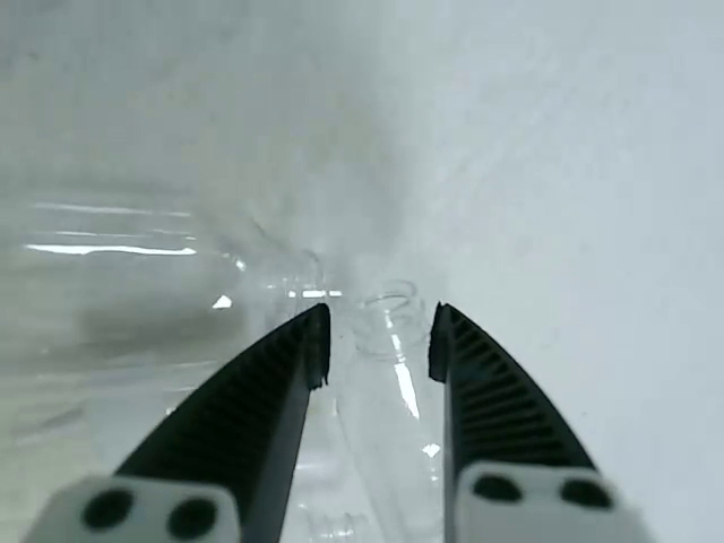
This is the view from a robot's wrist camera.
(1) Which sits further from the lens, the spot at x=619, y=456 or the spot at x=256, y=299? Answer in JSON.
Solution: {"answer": "spot at x=619, y=456"}
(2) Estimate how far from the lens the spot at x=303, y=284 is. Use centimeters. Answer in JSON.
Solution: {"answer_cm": 15.1}
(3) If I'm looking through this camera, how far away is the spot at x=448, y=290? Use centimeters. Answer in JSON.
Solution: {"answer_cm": 16.3}
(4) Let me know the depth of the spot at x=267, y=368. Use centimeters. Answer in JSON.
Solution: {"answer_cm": 11.1}
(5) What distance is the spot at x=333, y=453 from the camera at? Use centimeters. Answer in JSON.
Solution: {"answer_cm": 16.7}
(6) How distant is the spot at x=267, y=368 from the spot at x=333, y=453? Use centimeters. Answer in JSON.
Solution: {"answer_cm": 6.8}
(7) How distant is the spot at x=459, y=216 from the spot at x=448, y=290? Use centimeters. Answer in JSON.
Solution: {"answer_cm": 2.4}
